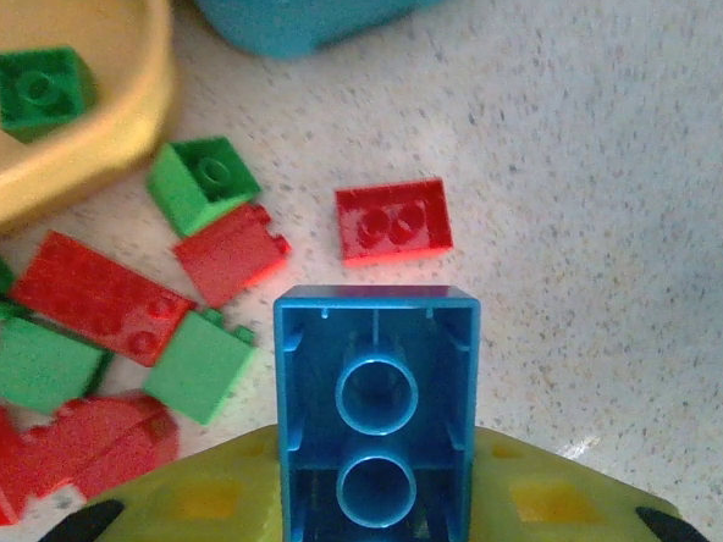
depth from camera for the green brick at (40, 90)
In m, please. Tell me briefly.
Roughly 0.199 m from the viewpoint.
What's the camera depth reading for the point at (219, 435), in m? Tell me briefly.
The point at (219, 435) sits about 0.210 m away.
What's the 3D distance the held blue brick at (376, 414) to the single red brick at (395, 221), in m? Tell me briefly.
They're about 0.134 m apart.
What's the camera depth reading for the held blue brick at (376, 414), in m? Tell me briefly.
Depth: 0.081 m.
